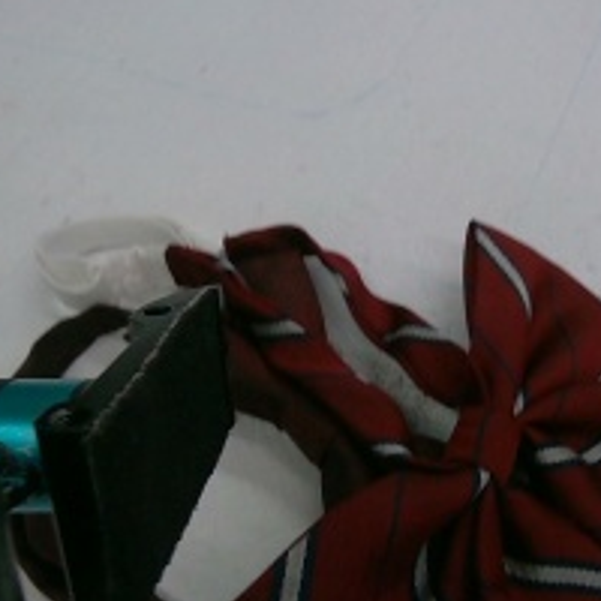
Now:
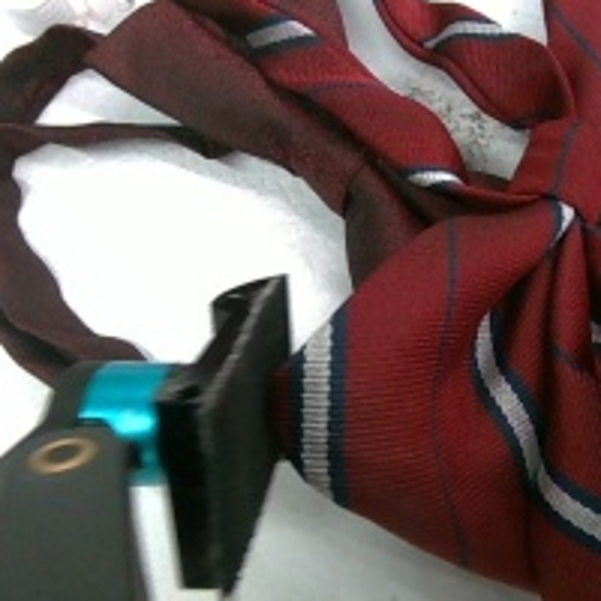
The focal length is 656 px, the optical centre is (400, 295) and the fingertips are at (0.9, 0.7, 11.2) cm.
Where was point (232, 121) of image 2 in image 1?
[238, 389]
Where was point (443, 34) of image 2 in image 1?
[397, 333]
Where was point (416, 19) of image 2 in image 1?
[377, 317]
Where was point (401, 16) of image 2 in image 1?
[366, 314]
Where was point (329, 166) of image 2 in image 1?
[311, 431]
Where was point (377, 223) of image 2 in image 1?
[347, 478]
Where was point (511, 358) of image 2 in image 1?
[443, 587]
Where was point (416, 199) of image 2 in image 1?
[374, 460]
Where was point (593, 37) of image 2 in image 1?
[500, 346]
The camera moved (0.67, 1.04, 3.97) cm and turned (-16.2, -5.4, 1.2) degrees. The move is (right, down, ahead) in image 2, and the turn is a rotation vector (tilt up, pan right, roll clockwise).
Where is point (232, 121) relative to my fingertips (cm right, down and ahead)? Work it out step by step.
In image 1: (238, 389)
Lens distortion: small
Without the rotation = (238, 389) rotated by (16.2, 5.4, -1.2) degrees = (303, 205)
Parallax in y = 205 - 121 = 84 px
Pixels from centre = 205 - 295 = -90 px
Depth = (focal length * move down - pixels from centre * move ahead) / parallax = (656 * 1.04 - (-90) * 3.97) / 84 = (682.24 - (-357.3)) / 84 = 1039.54 / 84 = 12.4 cm
Right of the camera = (x - centre x) * depth / focal length = (232 - 400) * 12.4 / 656 = -3.2 cm
Down from the camera = (y - centre y) * depth / focal length = (121 - 295) * 12.4 / 656 = -3.3 cm
From the fingertips = (right, down, depth) - fingertips = (-3.2, -3.3, 12.4) - (0.9, 0.7, 11.2) = (-4.1, -4.0, 1.2) cm
Would the fingertips close on that exact spot? no
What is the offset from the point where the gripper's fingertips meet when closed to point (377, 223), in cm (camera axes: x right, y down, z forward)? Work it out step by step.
In image 1: (347, 478)
Lens distortion: small
Without the rotation = (347, 478) rotated by (16.2, 5.4, -1.2) degrees = (412, 288)
Parallax in y = 288 - 223 = 65 px
Pixels from centre = 288 - 295 = -7 px
Depth = (focal length * move down - pixels from centre * move ahead) / parallax = (656 * 1.04 - (-7) * 3.97) / 65 = (682.24 - (-27.79)) / 65 = 710.03 / 65 = 10.9 cm
Right of the camera = (x - centre x) * depth / focal length = (377 - 400) * 10.9 / 656 = -0.4 cm
Down from the camera = (y - centre y) * depth / focal length = (223 - 295) * 10.9 / 656 = -1.2 cm
From the fingertips = (right, down, depth) - fingertips = (-0.4, -1.2, 10.9) - (0.9, 0.7, 11.2) = (-1.3, -1.9, -0.3) cm
Would the fingertips close on that exact spot? no
